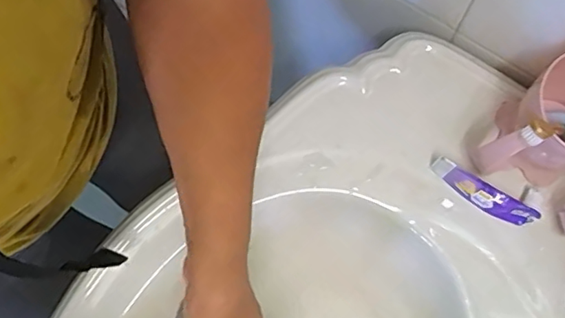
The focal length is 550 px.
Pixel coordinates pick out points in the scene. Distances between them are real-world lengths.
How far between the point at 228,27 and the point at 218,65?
0.02 meters

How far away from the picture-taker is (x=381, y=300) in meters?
0.60

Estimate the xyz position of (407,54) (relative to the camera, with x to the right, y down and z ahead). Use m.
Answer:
(0.124, -0.104, 0.542)

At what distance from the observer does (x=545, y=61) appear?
50.6 cm

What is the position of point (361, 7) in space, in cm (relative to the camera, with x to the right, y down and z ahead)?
(9.1, -17.3, 62.5)

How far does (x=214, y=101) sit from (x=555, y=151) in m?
0.31

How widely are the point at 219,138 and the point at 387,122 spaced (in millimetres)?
246

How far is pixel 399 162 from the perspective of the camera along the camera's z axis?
52.8cm

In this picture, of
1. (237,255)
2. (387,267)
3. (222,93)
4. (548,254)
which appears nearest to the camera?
(222,93)

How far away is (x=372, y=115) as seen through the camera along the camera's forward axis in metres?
0.54

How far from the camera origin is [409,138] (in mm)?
533

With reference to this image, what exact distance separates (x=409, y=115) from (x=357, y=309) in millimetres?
227

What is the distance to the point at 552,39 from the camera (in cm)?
47.4

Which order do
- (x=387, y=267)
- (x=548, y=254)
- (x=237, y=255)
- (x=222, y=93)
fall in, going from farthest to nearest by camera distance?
(x=387, y=267) → (x=548, y=254) → (x=237, y=255) → (x=222, y=93)

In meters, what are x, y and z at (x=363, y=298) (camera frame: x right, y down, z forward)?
(0.090, 0.153, 0.601)

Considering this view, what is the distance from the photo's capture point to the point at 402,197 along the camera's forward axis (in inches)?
20.45

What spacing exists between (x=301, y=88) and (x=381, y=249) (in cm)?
18.2

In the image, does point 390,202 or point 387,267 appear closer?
point 390,202

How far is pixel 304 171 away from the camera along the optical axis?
52.4 centimetres

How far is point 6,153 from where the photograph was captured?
0.24 meters

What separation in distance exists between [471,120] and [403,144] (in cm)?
7.2

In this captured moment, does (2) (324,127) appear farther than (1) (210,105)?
Yes

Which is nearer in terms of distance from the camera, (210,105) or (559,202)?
(210,105)
